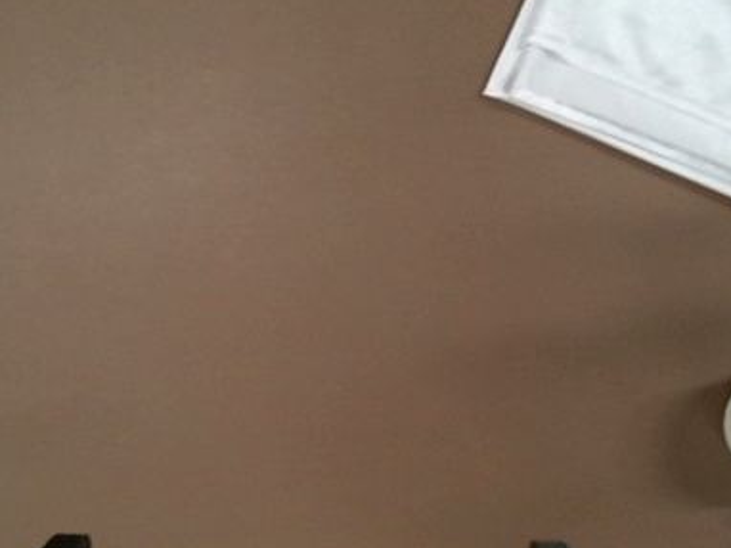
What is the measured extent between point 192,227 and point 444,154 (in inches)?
7.53

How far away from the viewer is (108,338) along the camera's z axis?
55.9 centimetres

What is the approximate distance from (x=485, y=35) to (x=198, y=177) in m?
0.227

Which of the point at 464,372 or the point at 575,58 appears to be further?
the point at 464,372

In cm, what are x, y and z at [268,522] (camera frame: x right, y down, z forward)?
(-7.6, 19.4, 57.3)

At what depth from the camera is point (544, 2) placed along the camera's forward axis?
1.685 ft

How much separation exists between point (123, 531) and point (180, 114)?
32.7cm

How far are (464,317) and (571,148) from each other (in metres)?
0.142

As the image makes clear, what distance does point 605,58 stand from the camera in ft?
1.693

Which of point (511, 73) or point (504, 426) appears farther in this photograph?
point (504, 426)

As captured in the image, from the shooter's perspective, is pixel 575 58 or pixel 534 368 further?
pixel 534 368

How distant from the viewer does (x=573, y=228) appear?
53.6 cm

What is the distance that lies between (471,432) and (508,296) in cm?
10.7

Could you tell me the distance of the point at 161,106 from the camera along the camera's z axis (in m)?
0.536

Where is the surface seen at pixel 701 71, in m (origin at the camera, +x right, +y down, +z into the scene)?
(0.232, -0.139, 0.516)

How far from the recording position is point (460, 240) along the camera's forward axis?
54.0cm

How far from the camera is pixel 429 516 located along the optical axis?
0.568m

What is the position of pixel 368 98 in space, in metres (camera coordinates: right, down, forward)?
(0.002, -0.124, 0.530)

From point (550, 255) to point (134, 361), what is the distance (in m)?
0.320

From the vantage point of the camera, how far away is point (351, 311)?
550 mm

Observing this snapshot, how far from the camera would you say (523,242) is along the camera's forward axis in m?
0.539
